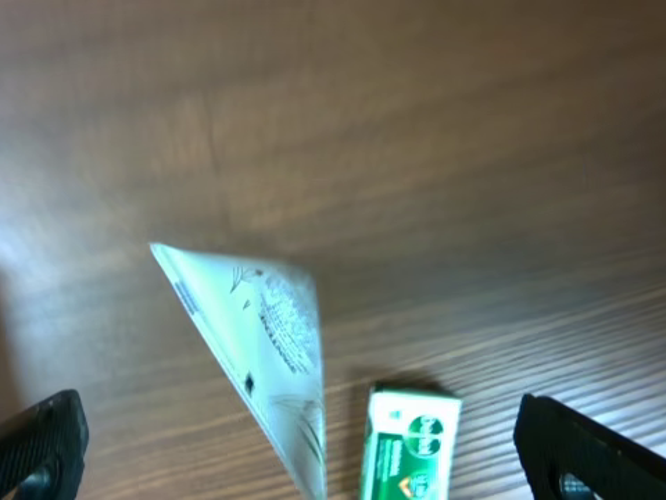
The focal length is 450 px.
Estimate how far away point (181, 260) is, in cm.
30.7
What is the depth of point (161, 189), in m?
0.307
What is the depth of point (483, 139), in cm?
31.3
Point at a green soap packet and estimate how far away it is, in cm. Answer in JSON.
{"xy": [414, 415], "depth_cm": 29.2}
